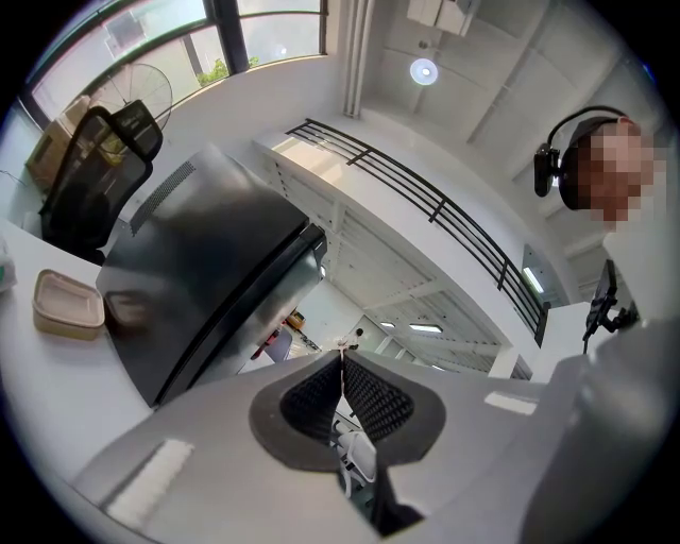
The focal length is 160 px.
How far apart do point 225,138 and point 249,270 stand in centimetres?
306.8

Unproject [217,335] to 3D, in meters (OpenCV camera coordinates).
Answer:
(-0.172, 0.091, 0.186)

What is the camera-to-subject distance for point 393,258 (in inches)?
100.59

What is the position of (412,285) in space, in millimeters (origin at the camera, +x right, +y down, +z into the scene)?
(1305, 259, 2696)

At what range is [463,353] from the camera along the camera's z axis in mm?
3002

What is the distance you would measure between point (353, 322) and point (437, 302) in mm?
4077

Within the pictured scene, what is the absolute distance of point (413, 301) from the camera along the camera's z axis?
3.002 meters

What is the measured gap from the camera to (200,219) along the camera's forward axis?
0.705 feet

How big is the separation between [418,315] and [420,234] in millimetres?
2197

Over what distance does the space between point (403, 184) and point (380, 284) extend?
214.6 cm

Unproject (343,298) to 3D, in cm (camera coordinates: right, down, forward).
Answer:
(17.9, 109.1, 633.1)

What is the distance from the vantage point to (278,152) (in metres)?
2.045

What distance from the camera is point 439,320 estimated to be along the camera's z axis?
2.813 meters

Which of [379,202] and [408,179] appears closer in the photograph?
[379,202]

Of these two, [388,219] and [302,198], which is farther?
[302,198]

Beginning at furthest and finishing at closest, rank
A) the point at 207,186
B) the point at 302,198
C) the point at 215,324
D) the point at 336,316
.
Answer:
1. the point at 336,316
2. the point at 302,198
3. the point at 207,186
4. the point at 215,324

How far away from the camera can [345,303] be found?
247.26 inches

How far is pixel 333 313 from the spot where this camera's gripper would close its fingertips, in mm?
6261

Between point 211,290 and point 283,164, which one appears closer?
point 211,290

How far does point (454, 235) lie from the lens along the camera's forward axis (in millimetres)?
1974

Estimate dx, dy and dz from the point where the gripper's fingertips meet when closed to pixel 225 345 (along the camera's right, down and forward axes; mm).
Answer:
(-175, 58, 85)

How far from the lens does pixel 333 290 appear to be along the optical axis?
20.976 ft

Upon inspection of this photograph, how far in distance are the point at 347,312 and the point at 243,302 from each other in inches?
244.45

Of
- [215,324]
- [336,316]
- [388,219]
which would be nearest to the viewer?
[215,324]

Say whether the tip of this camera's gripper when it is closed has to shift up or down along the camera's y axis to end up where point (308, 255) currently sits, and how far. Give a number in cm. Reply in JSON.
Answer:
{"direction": "up", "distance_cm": 7.7}

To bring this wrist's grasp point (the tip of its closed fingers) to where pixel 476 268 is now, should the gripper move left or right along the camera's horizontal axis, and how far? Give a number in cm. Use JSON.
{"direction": "right", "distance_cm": 179.6}

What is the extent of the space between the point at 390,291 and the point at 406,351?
410.2cm
